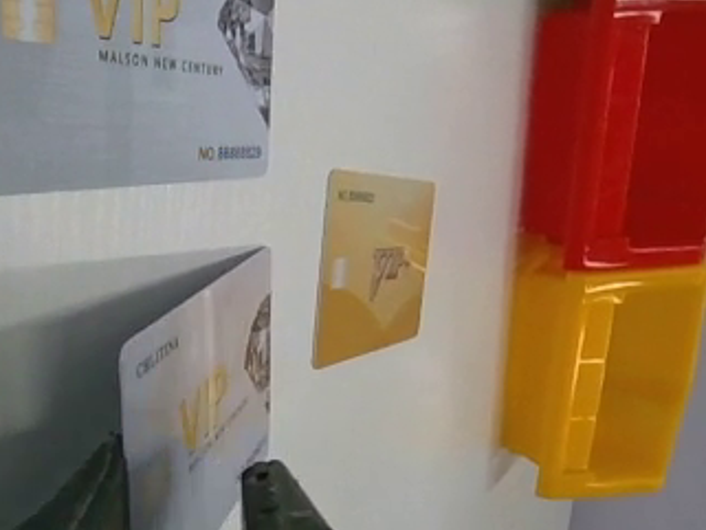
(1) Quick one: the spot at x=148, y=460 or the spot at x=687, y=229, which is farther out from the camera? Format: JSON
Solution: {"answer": "spot at x=687, y=229"}
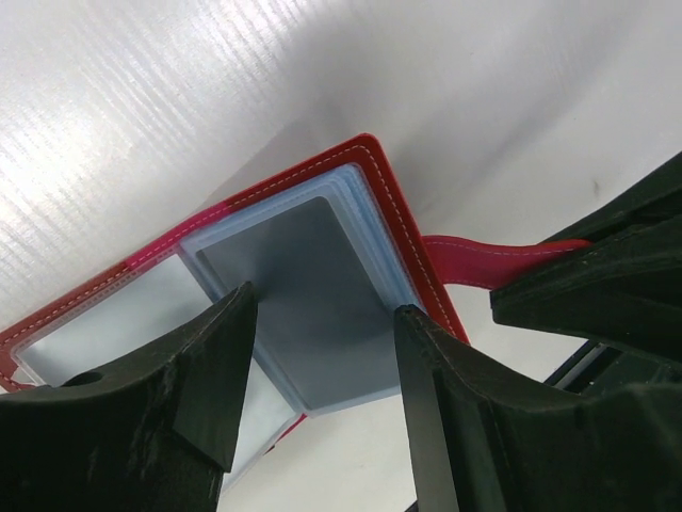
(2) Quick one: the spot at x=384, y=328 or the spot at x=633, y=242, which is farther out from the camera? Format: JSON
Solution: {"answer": "spot at x=384, y=328"}
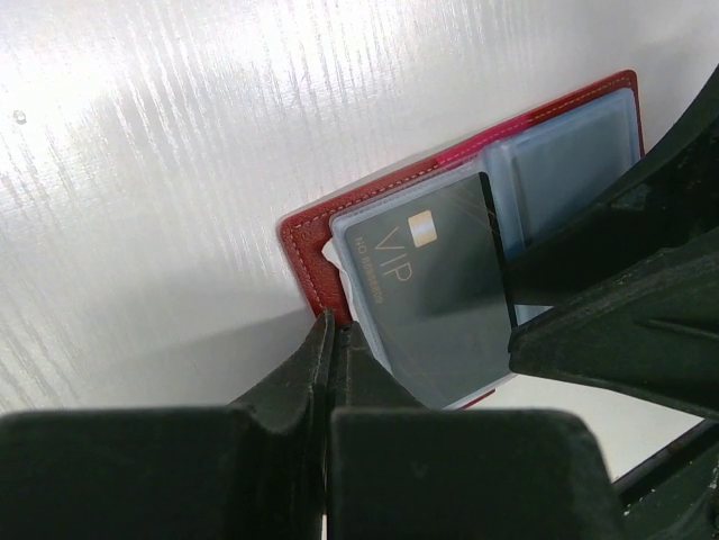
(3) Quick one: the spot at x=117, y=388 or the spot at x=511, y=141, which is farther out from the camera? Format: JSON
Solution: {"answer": "spot at x=511, y=141"}
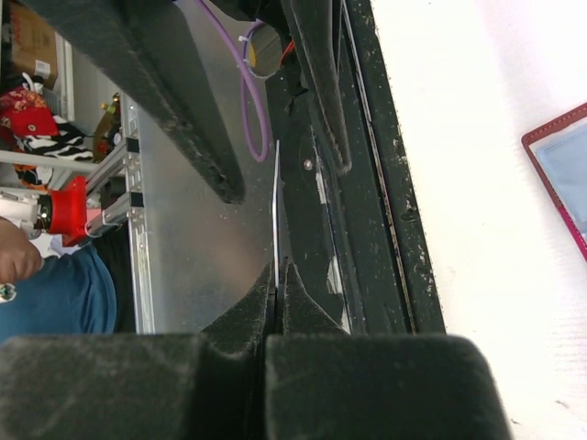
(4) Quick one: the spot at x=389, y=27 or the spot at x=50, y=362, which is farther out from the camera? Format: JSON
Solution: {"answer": "spot at x=389, y=27"}
